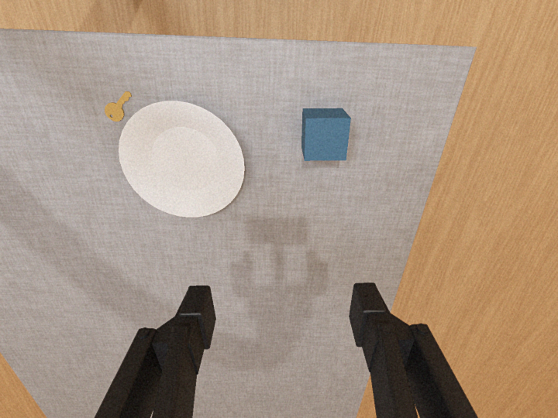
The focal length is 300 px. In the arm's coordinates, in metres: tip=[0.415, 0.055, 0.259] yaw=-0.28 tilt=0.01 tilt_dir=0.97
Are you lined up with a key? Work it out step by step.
Key: at (117, 107)
Where the gripper would land: (278, 137)
Error right in the picture ≈ -0.207 m
Error up in the picture ≈ 0.044 m
Picture right, in the arm's axes = (cos(yaw), sin(yaw)) = (cos(-0.28), sin(-0.28)) = (0.961, -0.276)
Picture up, in the arm's axes = (-sin(yaw), cos(yaw)) = (0.276, 0.961)
Move = error right * picture right + error up * picture up = -0.207 * (0.961, -0.276) + 0.044 * (0.276, 0.961) = (-0.187, 0.099) m
Target = tip + move = (0.415, 0.055) + (-0.187, 0.099) = (0.228, 0.154) m
Distance to move = sqrt((-0.187)^2 + 0.099^2) = 0.212 m
Lined up (within 0.02 m)? 0.212 >= 0.02, so no
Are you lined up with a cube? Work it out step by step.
Cube: at (325, 134)
Where the gripper would land: (278, 137)
Error right in the picture ≈ 0.055 m
Error up in the picture ≈ 0.019 m
Picture right, in the arm's axes = (cos(yaw), sin(yaw)) = (cos(-0.28), sin(-0.28)) = (0.961, -0.276)
Picture up, in the arm's axes = (-sin(yaw), cos(yaw)) = (0.276, 0.961)
Move = error right * picture right + error up * picture up = 0.055 * (0.961, -0.276) + 0.019 * (0.276, 0.961) = (0.058, 0.003) m
Target = tip + move = (0.415, 0.055) + (0.058, 0.003) = (0.473, 0.058) m
Distance to move = sqrt(0.058^2 + 0.003^2) = 0.058 m
Lined up (within 0.02 m)? 0.058 >= 0.02, so no
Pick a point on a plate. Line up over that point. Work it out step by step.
Plate: at (181, 159)
Where the gripper would land: (278, 137)
Error right in the picture ≈ -0.137 m
Error up in the picture ≈ -0.027 m
Picture right, in the arm's axes = (cos(yaw), sin(yaw)) = (cos(-0.28), sin(-0.28)) = (0.961, -0.276)
Picture up, in the arm's axes = (-sin(yaw), cos(yaw)) = (0.276, 0.961)
Move = error right * picture right + error up * picture up = -0.137 * (0.961, -0.276) + (-0.027) * (0.276, 0.961) = (-0.139, 0.012) m
Target = tip + move = (0.415, 0.055) + (-0.139, 0.012) = (0.276, 0.067) m
Distance to move = sqrt((-0.139)^2 + 0.012^2) = 0.140 m
Lined up already (within 0.02 m)? 0.140 >= 0.02, so no
